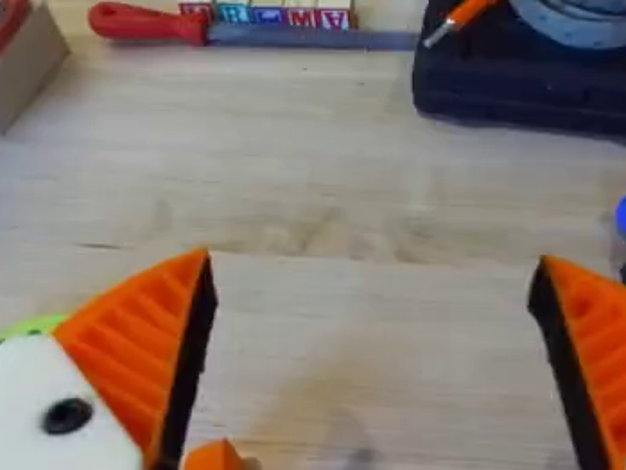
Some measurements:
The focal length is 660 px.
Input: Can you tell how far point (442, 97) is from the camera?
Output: Approximately 51 cm.
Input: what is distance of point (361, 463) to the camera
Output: It's about 39 cm away.
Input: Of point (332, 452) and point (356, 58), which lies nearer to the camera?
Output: I'd say point (332, 452).
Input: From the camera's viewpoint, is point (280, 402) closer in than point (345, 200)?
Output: Yes
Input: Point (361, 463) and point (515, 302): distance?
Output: Close to 15 cm.
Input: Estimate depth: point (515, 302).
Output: Roughly 43 cm.
